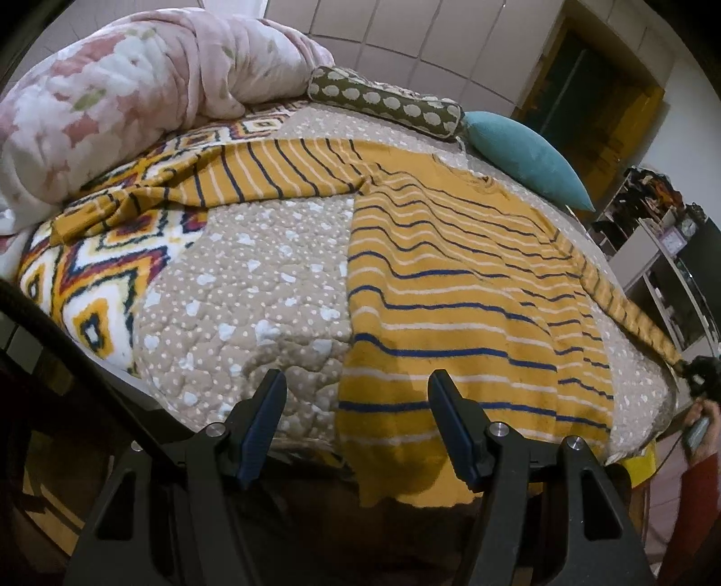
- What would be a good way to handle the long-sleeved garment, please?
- Pinch the fabric edge gently and lift slowly.
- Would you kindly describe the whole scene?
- A mustard-yellow striped long-sleeved top is spread out on a bed covered with a beige quilt, with a floral pink blanket, a green patterned bolster and a teal pillow around it. Dark gripper fingers reach in from the bottom, and a hand holding a dark device is visible at the right edge. A doorway and cluttered shelves are in the background.
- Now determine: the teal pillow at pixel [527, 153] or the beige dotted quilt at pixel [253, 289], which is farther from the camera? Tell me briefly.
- Farther: the teal pillow
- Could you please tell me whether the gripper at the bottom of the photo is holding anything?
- No, its dark fingers are open and do not appear to be gripping anything.
